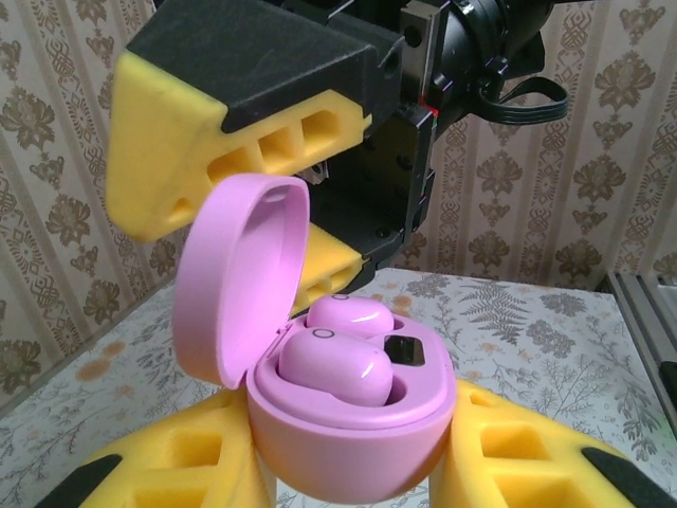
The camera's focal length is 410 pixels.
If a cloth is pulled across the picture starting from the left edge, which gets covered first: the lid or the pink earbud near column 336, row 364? the lid
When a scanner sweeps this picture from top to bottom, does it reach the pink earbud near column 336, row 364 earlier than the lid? no
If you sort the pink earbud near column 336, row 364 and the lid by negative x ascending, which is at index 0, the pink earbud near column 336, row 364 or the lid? the pink earbud
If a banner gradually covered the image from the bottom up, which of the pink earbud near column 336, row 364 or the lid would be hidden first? the pink earbud
